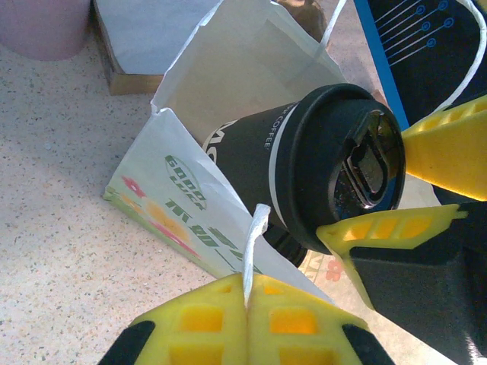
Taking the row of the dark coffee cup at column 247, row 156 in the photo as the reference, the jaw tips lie below it.
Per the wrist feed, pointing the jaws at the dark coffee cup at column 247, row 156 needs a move up.
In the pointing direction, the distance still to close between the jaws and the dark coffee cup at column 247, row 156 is 79 millimetres.
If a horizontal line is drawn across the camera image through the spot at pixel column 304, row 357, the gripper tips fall above it.
